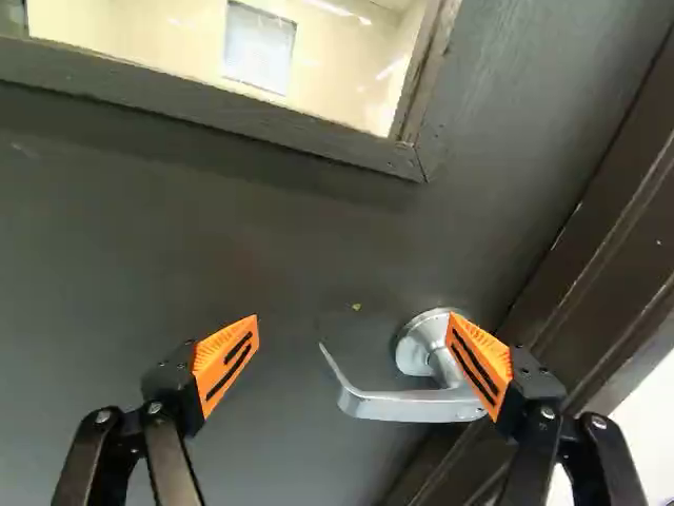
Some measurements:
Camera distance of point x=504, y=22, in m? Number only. 0.145
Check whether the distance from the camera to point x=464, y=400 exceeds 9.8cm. yes
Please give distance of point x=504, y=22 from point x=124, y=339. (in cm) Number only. 34.2
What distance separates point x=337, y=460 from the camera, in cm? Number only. 32.2
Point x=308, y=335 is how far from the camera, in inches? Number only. 8.9
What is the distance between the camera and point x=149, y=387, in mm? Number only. 104
